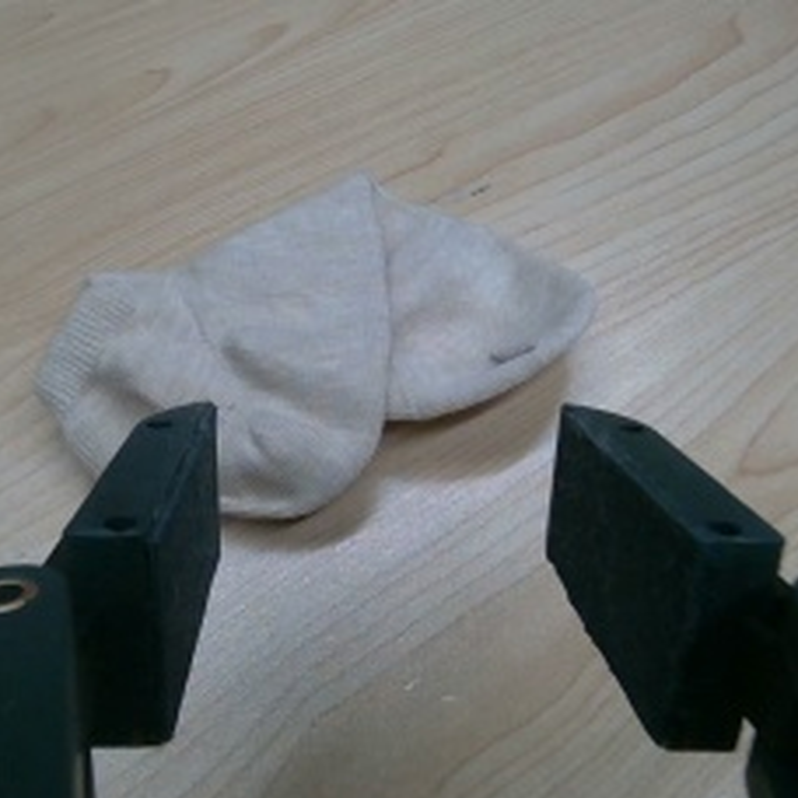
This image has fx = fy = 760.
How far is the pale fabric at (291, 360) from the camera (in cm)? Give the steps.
Actual size ≈ 12.3 cm
Opposite edges: (72, 445), (542, 263)
Size in pixels = √((542 - 72)² + (445 - 263)²) = 504 px
Depth = focal length × actual size / size in pixels = 760 × 12.3 / 504 = 18.5 cm
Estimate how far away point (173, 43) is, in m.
0.278
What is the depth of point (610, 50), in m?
0.266
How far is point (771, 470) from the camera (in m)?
0.169
